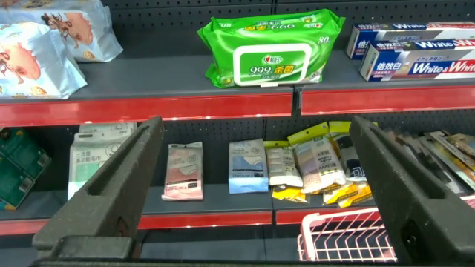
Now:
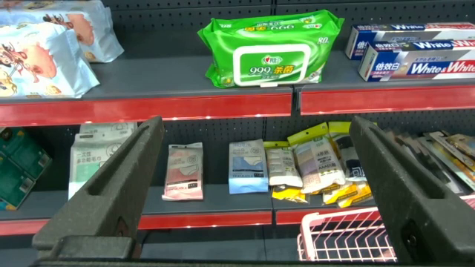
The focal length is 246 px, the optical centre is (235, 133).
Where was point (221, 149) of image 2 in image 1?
[221, 149]
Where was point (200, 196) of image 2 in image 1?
[200, 196]
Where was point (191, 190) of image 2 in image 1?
[190, 190]
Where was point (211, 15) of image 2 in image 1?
[211, 14]
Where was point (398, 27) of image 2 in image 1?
[399, 27]
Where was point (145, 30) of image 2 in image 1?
[145, 29]
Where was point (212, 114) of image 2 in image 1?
[212, 114]
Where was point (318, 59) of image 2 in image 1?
[319, 59]
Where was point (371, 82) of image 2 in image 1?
[372, 82]
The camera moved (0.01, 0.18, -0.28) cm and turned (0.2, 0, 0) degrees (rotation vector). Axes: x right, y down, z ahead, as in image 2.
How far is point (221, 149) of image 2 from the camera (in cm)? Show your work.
In image 1: (221, 149)
Lens distortion: small
With the camera's turn undone = (221, 149) rotated by (-0.2, 0, 0) degrees = (221, 150)
Parallax in y = 150 - 149 = 1 px, too small to triangulate
Depth by eye ≈ 84.1 cm
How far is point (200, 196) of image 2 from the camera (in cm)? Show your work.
In image 1: (200, 196)
Lens distortion: small
With the camera's turn undone = (200, 196) rotated by (-0.2, 0, 0) degrees = (200, 197)
Parallax in y = 197 - 196 = 1 px, too small to triangulate
Depth by eye ≈ 69.9 cm
